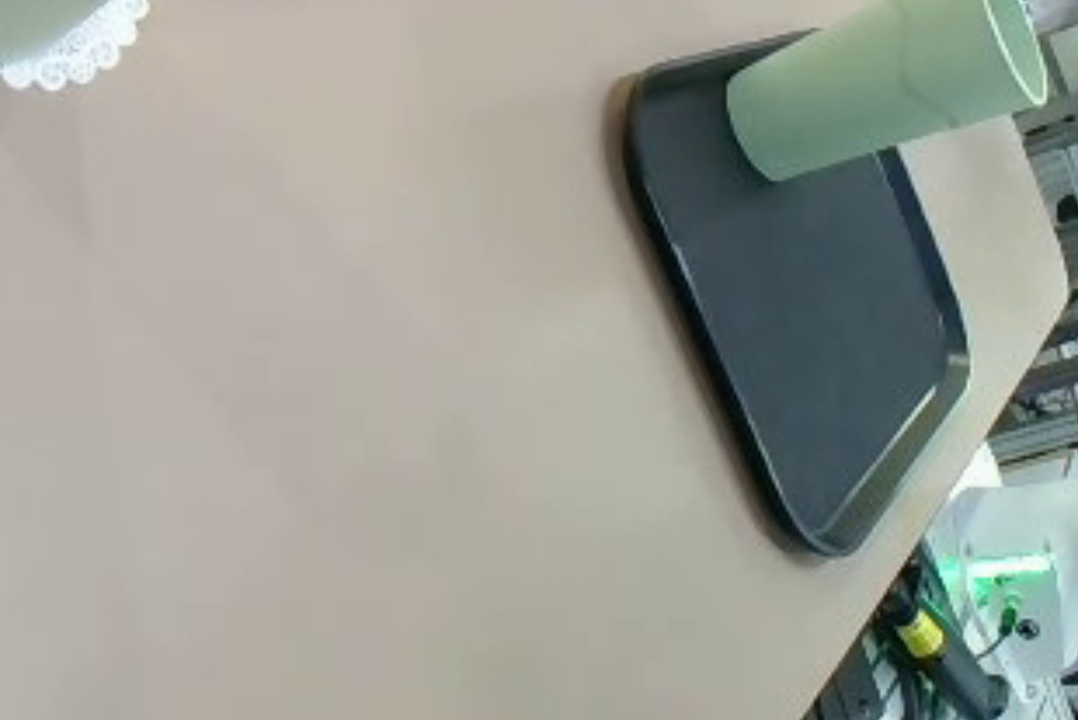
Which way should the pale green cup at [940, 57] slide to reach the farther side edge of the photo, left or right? left
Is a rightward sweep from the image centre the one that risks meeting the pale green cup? yes
